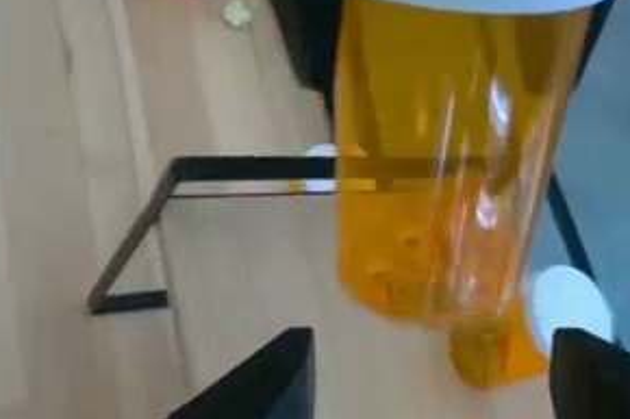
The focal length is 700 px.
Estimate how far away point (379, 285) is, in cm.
13.6
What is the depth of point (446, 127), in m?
0.114
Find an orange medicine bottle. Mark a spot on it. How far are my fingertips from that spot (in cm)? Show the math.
Where the fingertips would meet: at (422, 374), depth ≈ 10.9 cm
Orange medicine bottle: at (448, 148), depth ≈ 11.7 cm
Ahead = object depth − fingertip depth = 11.7 − 10.9 = 0.8 cm
Right of the fingertips ≈ 0.5 cm
Down from the fingertips ≈ -3.6 cm
Straight-line distance = √(ahead² + right² + down²) = √(0.8² + 0.5² + (-3.6)²) = 3.7 cm
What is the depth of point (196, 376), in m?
0.278
